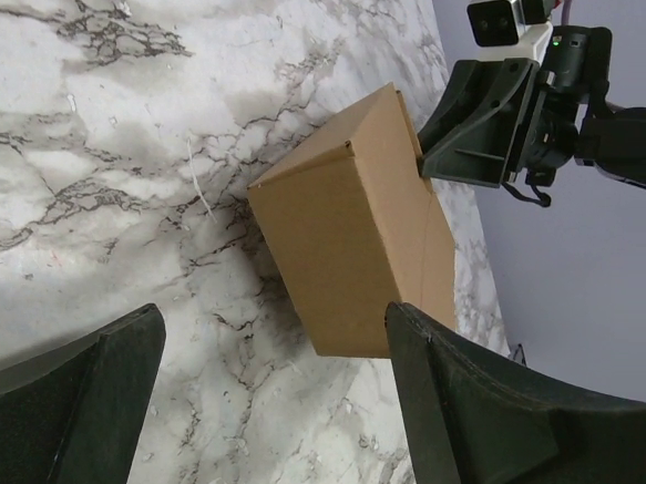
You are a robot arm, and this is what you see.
Q: What's the distance from the claw tips to the plain brown cardboard box at x=359, y=238, in millimeters? A rough figure will do. Digits only.
A: 55
